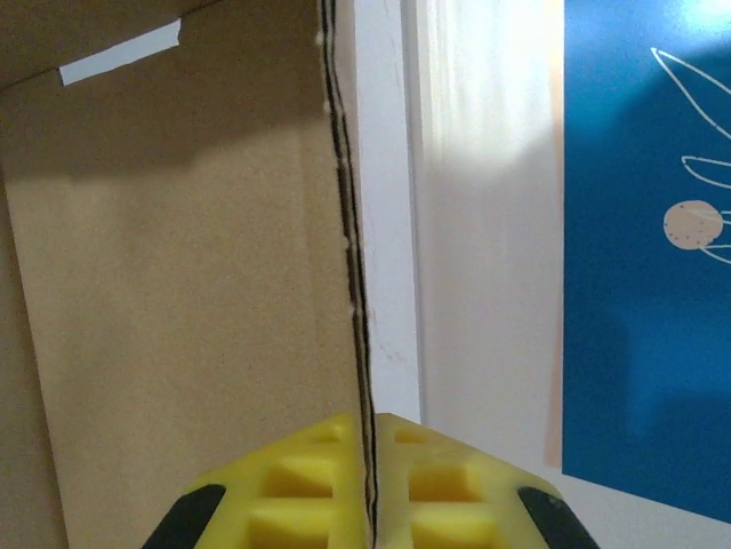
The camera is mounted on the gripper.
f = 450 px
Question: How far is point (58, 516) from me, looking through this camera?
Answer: 193 mm.

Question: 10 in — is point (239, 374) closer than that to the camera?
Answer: Yes.

